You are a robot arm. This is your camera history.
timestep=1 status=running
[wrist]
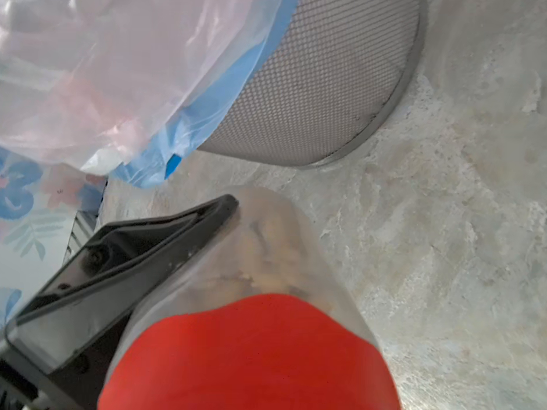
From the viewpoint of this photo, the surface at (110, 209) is sixty-four centimetres away.
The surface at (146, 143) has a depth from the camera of twenty-one centimetres.
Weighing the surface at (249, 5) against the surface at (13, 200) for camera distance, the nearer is the surface at (249, 5).
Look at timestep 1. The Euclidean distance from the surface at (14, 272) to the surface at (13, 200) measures thirteen centimetres.
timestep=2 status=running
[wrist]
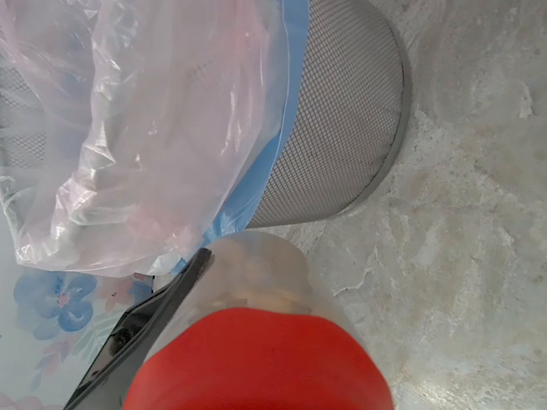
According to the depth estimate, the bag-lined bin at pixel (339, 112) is twenty-nine centimetres from the camera.
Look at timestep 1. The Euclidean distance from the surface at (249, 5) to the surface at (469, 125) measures twenty centimetres.
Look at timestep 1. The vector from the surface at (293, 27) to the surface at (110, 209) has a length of fifty-one centimetres.
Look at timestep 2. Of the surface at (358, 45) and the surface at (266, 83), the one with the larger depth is the surface at (358, 45).
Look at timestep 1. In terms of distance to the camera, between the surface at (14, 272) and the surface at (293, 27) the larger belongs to the surface at (14, 272).
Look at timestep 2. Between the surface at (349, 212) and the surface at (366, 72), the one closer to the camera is the surface at (366, 72).
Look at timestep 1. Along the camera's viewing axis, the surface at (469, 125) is thirty-one centimetres out.
